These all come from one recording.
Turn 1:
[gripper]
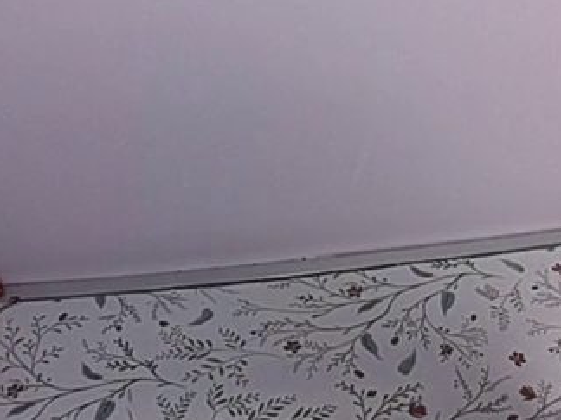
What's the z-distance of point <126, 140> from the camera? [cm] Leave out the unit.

51.6

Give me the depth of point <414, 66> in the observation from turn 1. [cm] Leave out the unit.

50.9

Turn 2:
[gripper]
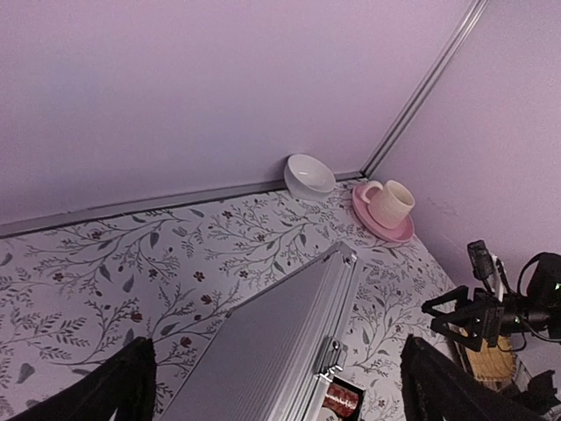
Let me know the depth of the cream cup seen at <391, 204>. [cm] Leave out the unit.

68.0

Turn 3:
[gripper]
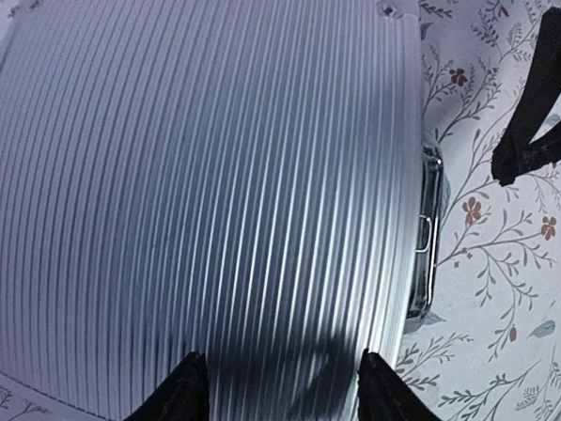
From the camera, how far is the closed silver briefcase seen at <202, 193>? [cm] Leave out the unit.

10.3

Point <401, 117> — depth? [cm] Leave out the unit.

10.7

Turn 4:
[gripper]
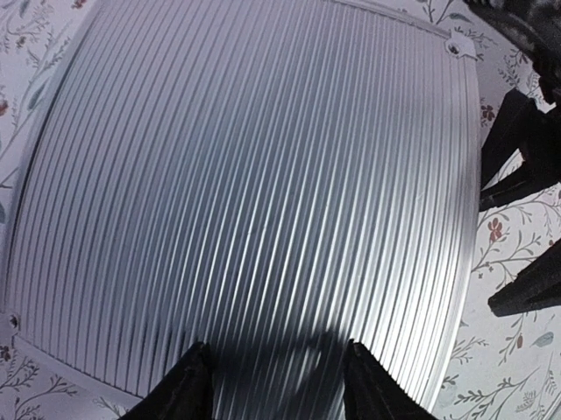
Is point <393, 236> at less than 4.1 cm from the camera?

No

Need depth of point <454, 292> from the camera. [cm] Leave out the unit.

10.0

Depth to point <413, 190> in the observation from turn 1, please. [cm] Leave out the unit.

60.2

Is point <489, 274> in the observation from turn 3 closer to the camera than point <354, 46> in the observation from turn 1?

Yes

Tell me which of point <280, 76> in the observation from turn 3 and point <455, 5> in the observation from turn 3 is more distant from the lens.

point <455, 5> in the observation from turn 3

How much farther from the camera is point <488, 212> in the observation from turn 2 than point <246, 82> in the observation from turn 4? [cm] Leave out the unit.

54.7

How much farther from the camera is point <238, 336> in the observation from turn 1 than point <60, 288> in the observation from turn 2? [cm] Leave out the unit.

22.1

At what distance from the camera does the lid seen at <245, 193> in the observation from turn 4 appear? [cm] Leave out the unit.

10.2

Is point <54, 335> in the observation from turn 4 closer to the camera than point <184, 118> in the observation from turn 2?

Yes

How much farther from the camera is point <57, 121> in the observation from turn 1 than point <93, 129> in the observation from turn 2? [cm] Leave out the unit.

14.8

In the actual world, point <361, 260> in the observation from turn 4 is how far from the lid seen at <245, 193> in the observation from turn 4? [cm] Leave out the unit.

4.6

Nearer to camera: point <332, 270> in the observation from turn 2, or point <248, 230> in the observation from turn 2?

point <332, 270> in the observation from turn 2

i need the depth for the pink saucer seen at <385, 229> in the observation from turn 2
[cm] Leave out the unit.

71.0

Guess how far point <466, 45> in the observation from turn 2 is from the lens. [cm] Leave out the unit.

60.9

